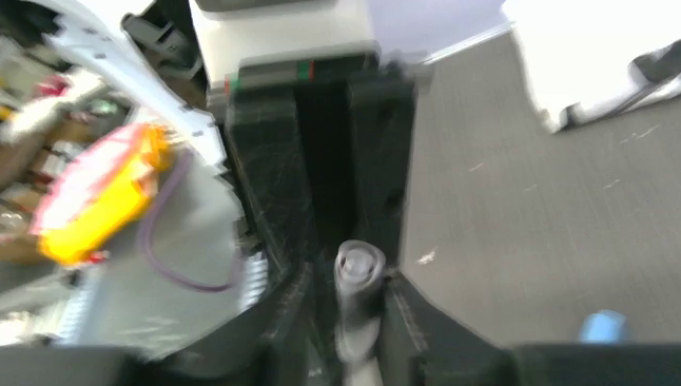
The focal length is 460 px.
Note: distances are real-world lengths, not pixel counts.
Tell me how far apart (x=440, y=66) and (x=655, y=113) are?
11.47 inches

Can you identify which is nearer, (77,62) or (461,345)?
(461,345)

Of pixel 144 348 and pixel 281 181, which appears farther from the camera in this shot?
pixel 144 348

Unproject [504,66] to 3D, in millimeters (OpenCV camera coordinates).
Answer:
(212, -162, 590)

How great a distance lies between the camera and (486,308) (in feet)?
1.342

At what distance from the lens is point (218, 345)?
8.0cm

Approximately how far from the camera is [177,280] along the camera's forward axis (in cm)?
65.2

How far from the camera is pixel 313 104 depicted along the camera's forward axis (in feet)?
0.505

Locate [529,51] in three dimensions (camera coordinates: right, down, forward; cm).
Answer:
(22.9, -17.1, 55.2)

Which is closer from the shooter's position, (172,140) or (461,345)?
(461,345)

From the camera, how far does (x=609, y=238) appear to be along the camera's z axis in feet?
1.287

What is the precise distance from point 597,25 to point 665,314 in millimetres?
336

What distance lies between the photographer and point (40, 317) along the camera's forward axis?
776 millimetres

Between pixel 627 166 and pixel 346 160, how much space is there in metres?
0.374

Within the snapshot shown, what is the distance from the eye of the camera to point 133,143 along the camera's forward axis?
2.829 ft

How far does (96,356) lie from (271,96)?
123 mm

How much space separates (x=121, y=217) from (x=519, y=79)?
650 millimetres

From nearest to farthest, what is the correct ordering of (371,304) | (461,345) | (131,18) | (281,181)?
(461,345) → (371,304) → (281,181) → (131,18)

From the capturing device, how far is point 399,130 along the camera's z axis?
0.151m

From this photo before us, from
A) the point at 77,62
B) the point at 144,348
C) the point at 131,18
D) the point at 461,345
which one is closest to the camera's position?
the point at 461,345

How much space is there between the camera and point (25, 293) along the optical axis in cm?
81.0

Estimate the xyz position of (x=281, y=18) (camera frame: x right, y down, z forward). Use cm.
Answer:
(-1.8, -5.5, 14.9)

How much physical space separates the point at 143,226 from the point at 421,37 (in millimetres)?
559
